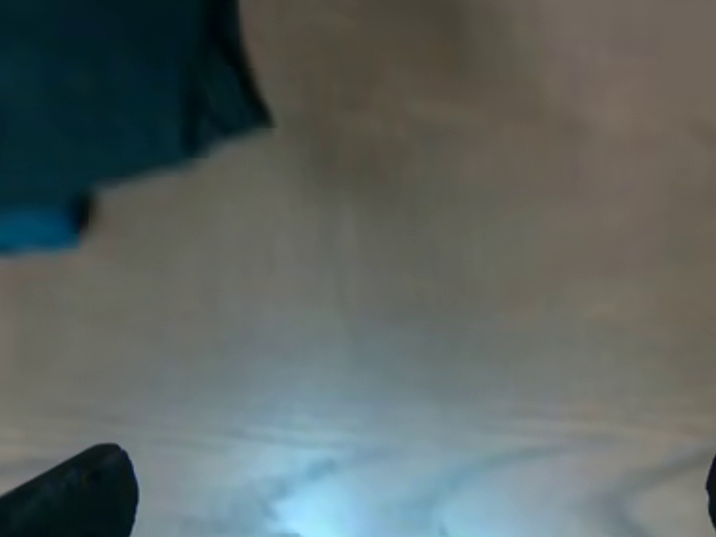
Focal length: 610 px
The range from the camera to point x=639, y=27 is 35.4 cm.
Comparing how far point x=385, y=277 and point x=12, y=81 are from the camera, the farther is point x=385, y=277.
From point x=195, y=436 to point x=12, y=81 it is 19.6 cm.
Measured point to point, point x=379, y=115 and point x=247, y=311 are 13.4 cm apart.
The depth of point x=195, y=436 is 34.7 cm.
